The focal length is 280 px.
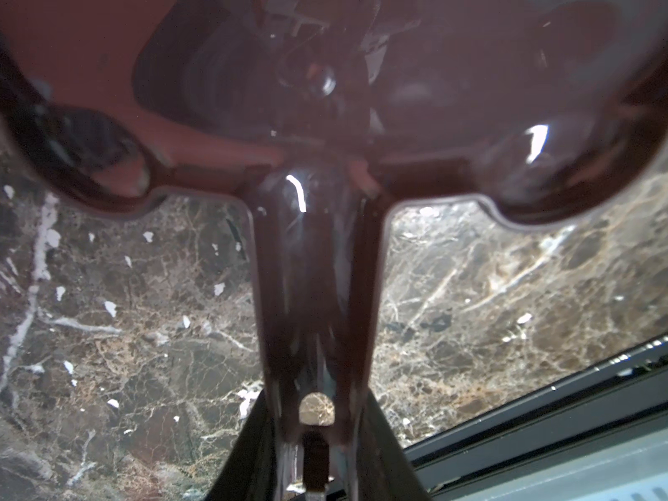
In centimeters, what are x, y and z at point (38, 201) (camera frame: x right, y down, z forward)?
(-11.6, -1.8, 10.2)

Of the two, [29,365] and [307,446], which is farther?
[29,365]

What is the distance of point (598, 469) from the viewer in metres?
0.165

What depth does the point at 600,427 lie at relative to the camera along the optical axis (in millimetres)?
154

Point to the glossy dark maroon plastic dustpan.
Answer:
[309, 195]

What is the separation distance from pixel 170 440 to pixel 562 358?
217mm

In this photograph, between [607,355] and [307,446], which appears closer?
[307,446]

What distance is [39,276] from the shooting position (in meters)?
0.118

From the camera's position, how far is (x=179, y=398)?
15.3 centimetres

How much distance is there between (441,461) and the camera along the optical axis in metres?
0.172

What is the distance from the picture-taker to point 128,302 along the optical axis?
123 mm

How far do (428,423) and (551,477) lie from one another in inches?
3.19

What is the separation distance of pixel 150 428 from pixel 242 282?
12.5cm

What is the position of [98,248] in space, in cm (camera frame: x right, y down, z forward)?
(-9.8, -0.1, 11.1)

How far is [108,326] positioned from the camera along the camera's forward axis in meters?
0.130

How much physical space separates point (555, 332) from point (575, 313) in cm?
1.1

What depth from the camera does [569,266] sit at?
0.112m

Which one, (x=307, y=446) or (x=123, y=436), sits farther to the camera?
(x=123, y=436)
